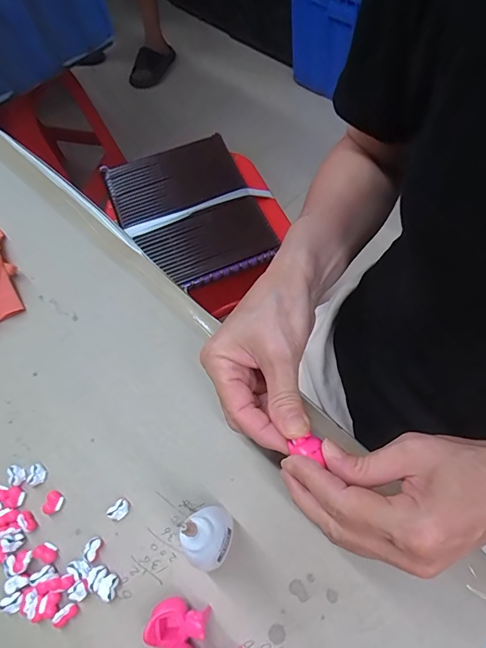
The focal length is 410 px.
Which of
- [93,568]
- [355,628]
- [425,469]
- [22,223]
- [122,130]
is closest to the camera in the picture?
[425,469]

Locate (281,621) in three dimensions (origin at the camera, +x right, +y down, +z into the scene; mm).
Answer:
(23, 179, 228)

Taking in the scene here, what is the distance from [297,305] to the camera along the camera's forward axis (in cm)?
25.1

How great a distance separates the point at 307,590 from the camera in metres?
0.235

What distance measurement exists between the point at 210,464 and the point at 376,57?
31.3 centimetres

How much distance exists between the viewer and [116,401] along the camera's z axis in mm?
312

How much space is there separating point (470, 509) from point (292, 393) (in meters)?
0.109

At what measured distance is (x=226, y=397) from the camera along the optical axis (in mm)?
245

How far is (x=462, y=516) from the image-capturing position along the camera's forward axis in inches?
6.90

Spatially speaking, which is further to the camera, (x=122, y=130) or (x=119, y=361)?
(x=122, y=130)

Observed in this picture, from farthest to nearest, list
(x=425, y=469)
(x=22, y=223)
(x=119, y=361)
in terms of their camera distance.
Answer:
(x=22, y=223) → (x=119, y=361) → (x=425, y=469)

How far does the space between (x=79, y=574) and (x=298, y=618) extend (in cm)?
13.8

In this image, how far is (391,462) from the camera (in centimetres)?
20.7

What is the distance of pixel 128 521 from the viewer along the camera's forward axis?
26.7 cm

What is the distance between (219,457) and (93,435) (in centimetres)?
9.5

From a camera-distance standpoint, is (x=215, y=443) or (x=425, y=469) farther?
(x=215, y=443)

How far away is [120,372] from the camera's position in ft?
1.065

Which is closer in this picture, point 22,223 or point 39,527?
point 39,527

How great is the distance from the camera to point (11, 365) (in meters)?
0.333

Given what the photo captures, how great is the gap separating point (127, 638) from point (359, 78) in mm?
409

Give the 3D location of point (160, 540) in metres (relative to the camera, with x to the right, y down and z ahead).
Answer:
(-0.053, 0.143, 0.259)

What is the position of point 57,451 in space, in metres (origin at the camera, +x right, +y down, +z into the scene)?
(-0.133, 0.094, 0.297)

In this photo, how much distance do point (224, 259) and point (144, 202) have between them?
0.689ft
